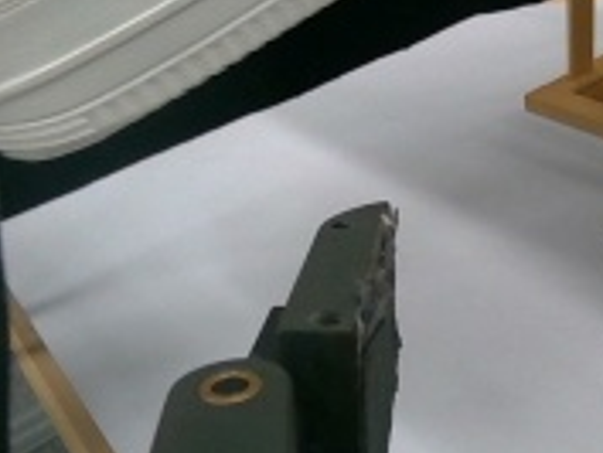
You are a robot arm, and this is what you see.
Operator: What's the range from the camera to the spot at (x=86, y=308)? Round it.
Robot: 0.39 m.
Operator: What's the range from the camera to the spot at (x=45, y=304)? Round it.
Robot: 0.40 m.
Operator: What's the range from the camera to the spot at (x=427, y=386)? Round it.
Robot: 0.29 m.
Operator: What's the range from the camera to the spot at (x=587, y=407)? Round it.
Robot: 0.26 m.
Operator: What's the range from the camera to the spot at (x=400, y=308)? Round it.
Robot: 0.33 m.
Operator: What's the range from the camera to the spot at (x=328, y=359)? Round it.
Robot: 0.07 m.
